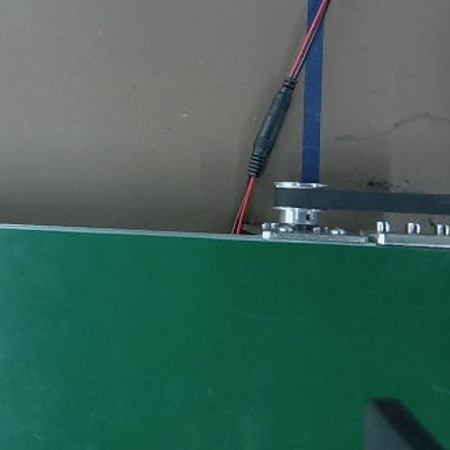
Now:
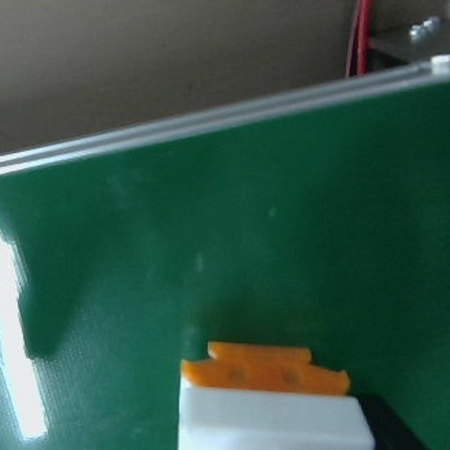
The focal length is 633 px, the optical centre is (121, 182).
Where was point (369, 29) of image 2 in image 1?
[245, 220]
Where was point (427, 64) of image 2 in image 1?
[261, 235]
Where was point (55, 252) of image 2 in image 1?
[66, 280]
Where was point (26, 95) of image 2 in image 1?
[52, 204]
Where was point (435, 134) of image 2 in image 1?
[259, 266]
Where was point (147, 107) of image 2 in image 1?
[118, 230]
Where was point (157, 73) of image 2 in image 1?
[129, 213]
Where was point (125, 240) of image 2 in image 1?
[104, 282]
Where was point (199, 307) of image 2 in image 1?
[131, 327]
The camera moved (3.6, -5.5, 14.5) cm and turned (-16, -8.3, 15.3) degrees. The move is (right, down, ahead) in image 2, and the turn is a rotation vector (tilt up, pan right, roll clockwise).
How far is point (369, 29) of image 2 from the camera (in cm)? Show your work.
In image 1: (245, 220)
Lens distortion: small
Without the rotation = (245, 220) rotated by (16, 8.3, -15.3) degrees = (330, -9)
Parallax in x = 330 - 369 = -39 px
Pixels from centre = 330 - 121 = 209 px
Depth = (focal length * move right - pixels from centre * move ahead) / parallax = (633 * 3.6 - 209 * 14.5) / (-39) = (2278.8 - 3030.5) / (-39) = -751.7 / (-39) = 19.3 cm
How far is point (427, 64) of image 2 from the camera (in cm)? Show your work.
In image 1: (261, 235)
Lens distortion: small
Without the rotation = (261, 235) rotated by (16, 8.3, -15.3) degrees = (351, 2)
Parallax in x = 351 - 427 = -76 px
Pixels from centre = 351 - 121 = 230 px
Depth = (focal length * move right - pixels from centre * move ahead) / parallax = (633 * 3.6 - 230 * 14.5) / (-76) = (2278.8 - 3335) / (-76) = -1056.2 / (-76) = 13.9 cm
